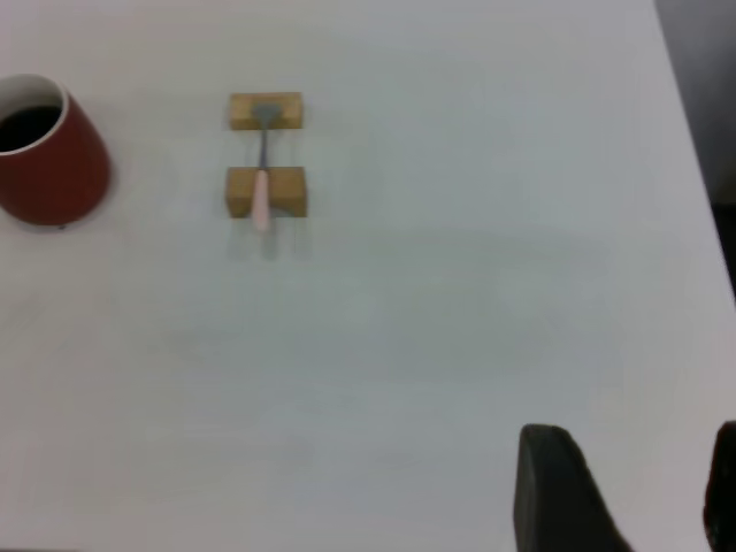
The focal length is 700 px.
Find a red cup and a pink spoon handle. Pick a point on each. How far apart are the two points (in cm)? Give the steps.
Red cup: at (54, 177), depth ≈ 53.9 cm
Pink spoon handle: at (259, 209), depth ≈ 55.2 cm
Gap in the image plane ≈ 15.6 cm
Depth gap = 55.2 − 53.9 = 1.3 cm
Straight-line distance = √(gap in the image plane² + depth gap²) = √(15.6² + 1.3²) = 15.7 cm
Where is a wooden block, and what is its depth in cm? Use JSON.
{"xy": [290, 100], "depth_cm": 64.1}
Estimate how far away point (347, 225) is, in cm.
59.4
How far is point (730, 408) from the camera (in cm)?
52.3
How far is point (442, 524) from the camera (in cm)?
47.7
